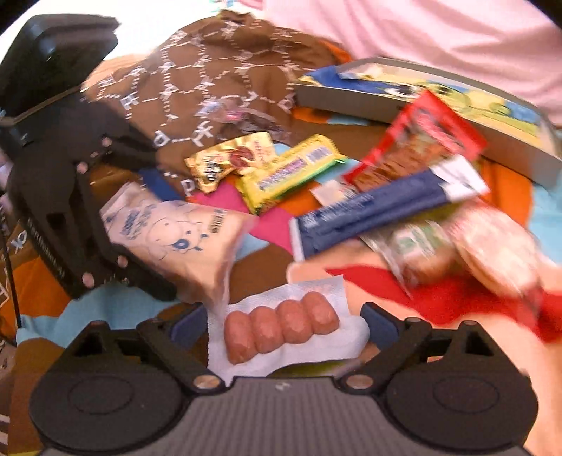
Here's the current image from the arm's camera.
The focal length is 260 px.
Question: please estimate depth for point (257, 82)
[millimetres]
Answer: 329 mm

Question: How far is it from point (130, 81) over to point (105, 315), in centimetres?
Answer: 39.8 cm

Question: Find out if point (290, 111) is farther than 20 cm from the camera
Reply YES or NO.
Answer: YES

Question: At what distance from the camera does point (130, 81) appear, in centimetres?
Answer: 32.5 cm

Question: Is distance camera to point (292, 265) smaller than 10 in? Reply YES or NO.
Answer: YES

